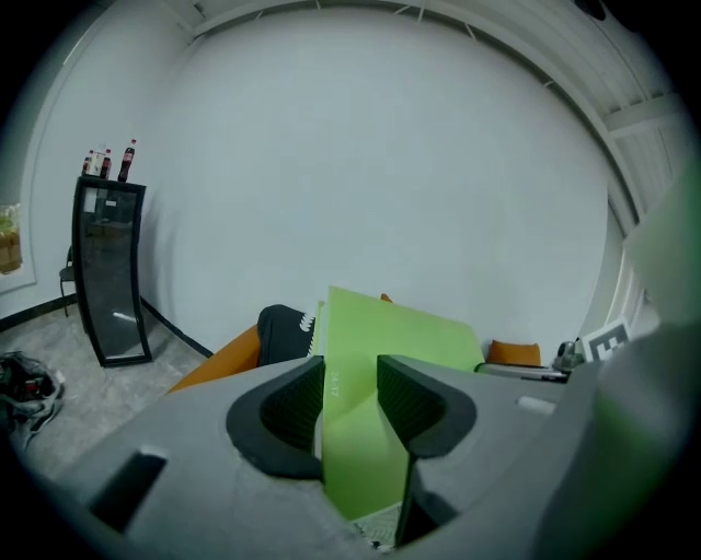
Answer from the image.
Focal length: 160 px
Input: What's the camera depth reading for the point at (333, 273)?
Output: About 66.3cm.
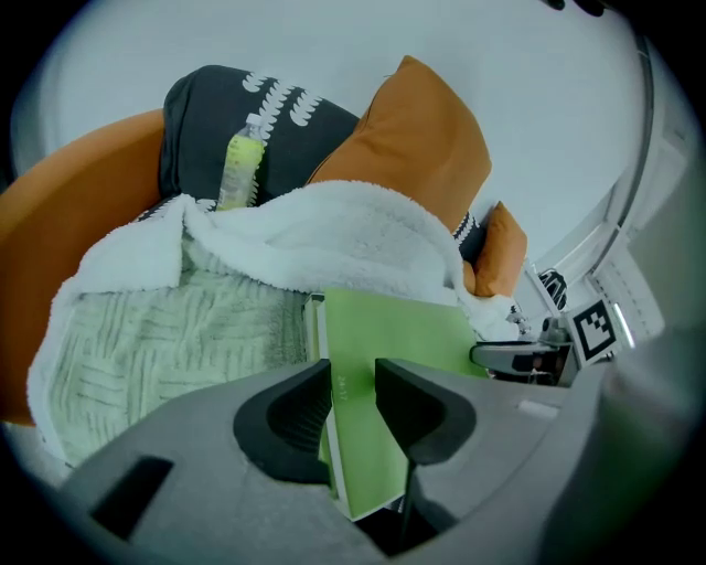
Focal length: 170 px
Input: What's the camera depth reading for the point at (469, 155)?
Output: About 26.2cm.
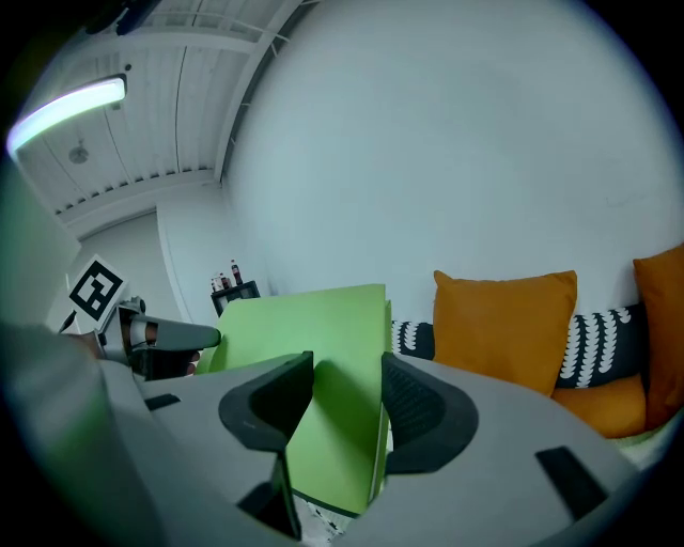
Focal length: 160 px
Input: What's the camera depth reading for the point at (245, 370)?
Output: About 7.3cm.
